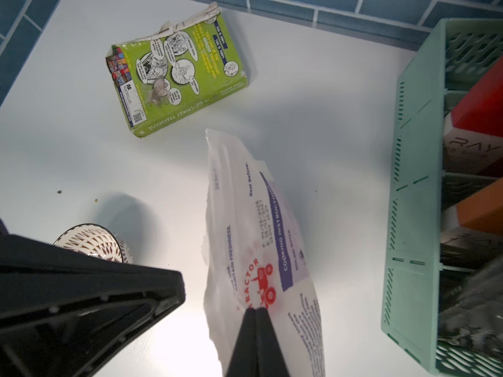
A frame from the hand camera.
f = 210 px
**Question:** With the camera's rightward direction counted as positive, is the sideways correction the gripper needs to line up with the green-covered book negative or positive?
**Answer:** negative

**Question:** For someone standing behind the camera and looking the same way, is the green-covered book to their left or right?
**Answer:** left

